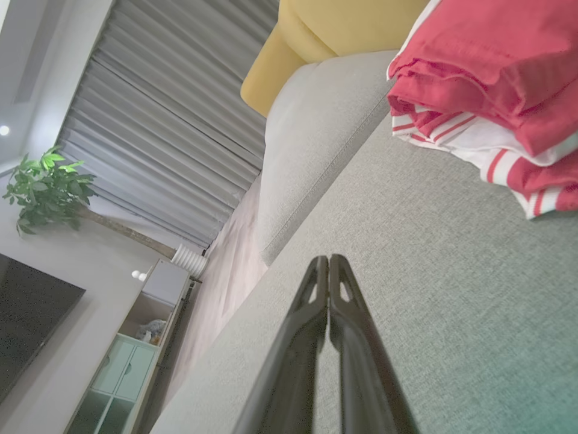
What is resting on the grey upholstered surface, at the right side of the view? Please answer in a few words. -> Folded red and white fabric
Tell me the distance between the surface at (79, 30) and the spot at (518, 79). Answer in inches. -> About 160.5 inches
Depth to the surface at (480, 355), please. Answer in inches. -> About 4.7 inches
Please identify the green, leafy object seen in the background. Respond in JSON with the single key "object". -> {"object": "plant"}
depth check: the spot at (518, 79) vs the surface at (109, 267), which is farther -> The surface at (109, 267)
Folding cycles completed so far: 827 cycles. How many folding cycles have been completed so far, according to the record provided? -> A total of 827 cycles have been completed so far.
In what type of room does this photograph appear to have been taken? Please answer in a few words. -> A living room
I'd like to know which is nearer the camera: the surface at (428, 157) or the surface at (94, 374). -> The surface at (428, 157)
